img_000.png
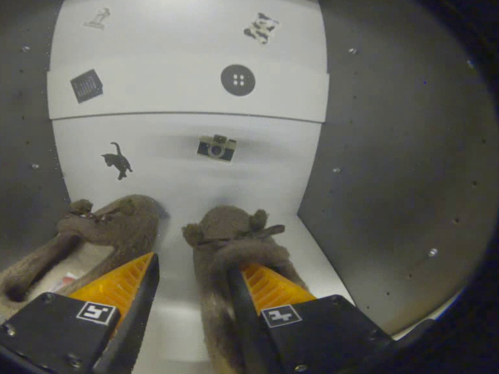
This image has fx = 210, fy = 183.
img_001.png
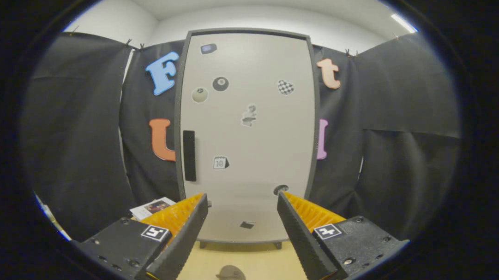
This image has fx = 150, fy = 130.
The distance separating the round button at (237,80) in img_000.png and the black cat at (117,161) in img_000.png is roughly 17.7 cm.
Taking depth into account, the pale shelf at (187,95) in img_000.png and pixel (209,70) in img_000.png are 4.0 cm apart.
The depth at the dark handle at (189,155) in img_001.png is 37.0 cm.
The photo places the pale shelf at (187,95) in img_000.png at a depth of 19.3 cm.
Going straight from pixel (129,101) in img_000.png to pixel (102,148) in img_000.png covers 7.3 cm.
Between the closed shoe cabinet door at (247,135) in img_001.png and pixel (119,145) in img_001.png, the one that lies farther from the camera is pixel (119,145) in img_001.png.
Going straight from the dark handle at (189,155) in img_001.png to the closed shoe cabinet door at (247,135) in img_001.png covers 16.9 cm.
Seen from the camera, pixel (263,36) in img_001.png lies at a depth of 36.3 cm.
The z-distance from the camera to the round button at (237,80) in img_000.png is 19.9 cm.
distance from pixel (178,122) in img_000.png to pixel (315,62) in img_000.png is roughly 19.8 cm
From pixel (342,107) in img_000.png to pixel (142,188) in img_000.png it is 26.7 cm.
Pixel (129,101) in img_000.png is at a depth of 17.7 cm.
